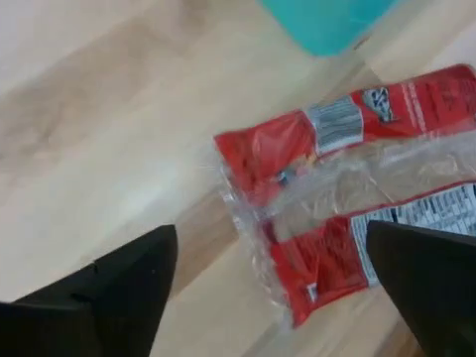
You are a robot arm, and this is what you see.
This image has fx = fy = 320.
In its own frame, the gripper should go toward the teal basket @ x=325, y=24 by 0.035 m right and 0.077 m up.
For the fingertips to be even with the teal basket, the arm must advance 0.096 m.
